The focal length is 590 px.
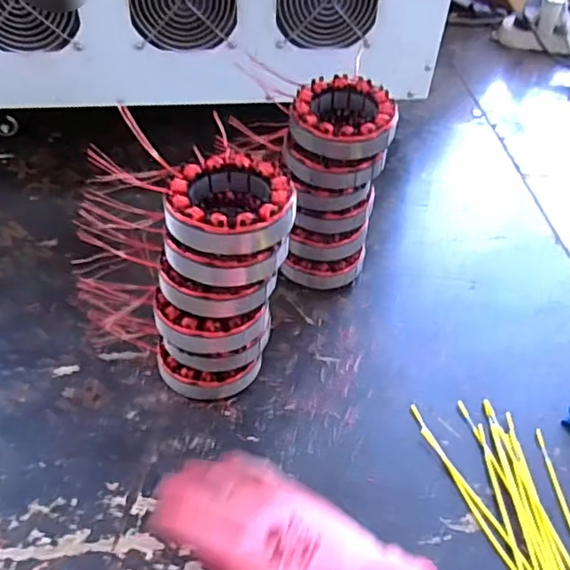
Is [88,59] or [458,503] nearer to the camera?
[458,503]

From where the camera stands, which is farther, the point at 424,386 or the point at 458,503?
the point at 424,386

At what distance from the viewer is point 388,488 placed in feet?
1.48

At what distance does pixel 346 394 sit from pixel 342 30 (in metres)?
0.43

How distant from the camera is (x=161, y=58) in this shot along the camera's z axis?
684mm

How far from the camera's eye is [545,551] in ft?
1.37

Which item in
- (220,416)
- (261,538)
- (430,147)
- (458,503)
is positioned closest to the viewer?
(261,538)

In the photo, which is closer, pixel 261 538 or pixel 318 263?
pixel 261 538

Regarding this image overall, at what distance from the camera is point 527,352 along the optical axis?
21.46 inches

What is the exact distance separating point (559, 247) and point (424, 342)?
0.22 metres

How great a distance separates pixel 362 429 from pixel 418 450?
4.7cm

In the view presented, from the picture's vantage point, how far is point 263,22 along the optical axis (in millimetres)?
668

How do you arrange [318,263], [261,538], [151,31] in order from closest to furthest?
[261,538]
[318,263]
[151,31]

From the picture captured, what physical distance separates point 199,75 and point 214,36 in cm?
5.0

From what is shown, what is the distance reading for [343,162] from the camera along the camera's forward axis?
0.49 metres

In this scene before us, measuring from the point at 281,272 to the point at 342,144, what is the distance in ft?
0.54

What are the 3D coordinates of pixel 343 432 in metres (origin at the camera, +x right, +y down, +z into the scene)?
(0.048, 0.119, 0.482)

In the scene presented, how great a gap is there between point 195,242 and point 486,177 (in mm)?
477

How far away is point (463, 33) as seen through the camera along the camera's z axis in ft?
3.33

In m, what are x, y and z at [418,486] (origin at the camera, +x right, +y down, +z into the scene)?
(0.101, 0.153, 0.453)

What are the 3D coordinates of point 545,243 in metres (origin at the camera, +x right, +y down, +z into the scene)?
(0.286, -0.045, 0.654)

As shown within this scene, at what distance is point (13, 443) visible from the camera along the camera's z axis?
18.09 inches

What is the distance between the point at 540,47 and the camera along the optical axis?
952 millimetres
